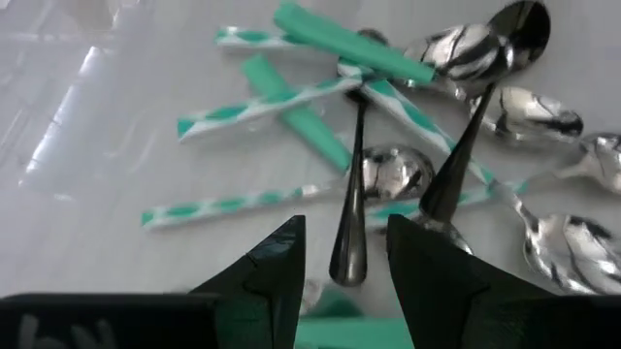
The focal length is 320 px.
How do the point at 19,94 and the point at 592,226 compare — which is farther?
the point at 19,94

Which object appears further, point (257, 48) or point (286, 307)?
point (257, 48)

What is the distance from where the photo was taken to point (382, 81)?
19.7cm

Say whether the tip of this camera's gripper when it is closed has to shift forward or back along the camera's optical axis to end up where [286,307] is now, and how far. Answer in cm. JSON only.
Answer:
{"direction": "back", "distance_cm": 3.5}

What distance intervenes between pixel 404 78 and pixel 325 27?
6.1cm

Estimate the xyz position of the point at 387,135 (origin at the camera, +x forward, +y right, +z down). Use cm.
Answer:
(19.7, 4.7, -2.6)

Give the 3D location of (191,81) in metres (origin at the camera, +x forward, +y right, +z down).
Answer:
(0.237, -0.092, -0.072)

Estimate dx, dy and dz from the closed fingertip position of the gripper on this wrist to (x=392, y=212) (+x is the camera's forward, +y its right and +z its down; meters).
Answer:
(0.057, 0.032, 0.000)

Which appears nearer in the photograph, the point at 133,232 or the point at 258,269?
the point at 258,269

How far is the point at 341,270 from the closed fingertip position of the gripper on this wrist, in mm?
48

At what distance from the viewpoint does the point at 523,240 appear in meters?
0.163

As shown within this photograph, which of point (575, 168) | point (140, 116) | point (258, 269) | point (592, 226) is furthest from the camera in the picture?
point (140, 116)

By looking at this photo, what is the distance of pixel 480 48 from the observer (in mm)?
189

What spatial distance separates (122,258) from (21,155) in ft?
0.412

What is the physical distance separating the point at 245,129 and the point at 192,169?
0.044 m

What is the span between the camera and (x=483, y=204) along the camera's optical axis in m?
0.174

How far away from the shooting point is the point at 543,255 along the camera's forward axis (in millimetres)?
141

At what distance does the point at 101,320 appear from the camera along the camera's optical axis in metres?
0.036

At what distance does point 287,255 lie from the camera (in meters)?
0.075

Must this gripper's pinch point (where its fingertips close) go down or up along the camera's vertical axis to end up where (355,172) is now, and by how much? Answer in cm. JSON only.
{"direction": "up", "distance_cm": 2.2}

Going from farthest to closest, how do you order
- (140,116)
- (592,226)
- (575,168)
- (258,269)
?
(140,116) → (575,168) → (592,226) → (258,269)

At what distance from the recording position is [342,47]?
7.87 inches

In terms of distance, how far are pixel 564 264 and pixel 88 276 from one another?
25.1cm

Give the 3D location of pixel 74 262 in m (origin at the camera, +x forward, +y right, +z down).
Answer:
(0.192, -0.147, 0.052)

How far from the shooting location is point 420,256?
77mm

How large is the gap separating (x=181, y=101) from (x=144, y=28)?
94 millimetres

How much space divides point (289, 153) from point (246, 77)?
6.5 cm
